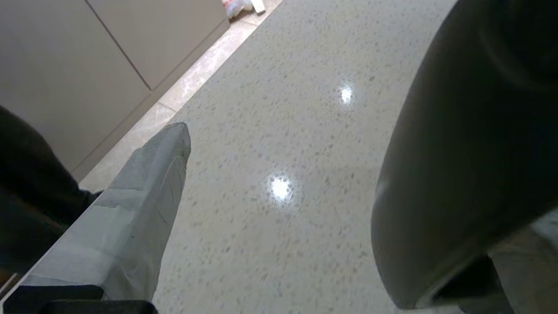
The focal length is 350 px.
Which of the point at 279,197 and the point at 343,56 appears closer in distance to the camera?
the point at 279,197

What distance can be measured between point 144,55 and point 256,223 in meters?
1.373

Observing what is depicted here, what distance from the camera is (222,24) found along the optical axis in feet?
5.706

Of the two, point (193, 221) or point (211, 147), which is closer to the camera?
point (193, 221)

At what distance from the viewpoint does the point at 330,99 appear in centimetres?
31.7

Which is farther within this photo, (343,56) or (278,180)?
(343,56)

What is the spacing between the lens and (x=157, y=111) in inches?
61.64

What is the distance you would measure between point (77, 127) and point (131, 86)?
0.859 ft

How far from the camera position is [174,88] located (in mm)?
1625

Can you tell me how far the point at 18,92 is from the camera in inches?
44.16

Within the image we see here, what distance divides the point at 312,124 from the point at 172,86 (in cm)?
145.5

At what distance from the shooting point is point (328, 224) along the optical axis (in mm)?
257

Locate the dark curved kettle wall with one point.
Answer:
[486, 130]

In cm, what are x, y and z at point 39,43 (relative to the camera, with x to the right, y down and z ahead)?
(-75.3, -35.8, 111.4)

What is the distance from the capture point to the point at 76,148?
134.8 centimetres

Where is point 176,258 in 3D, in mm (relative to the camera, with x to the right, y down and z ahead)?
(-77, 77, 267)

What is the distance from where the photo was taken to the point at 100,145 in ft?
4.683

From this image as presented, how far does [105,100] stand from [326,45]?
1253 millimetres
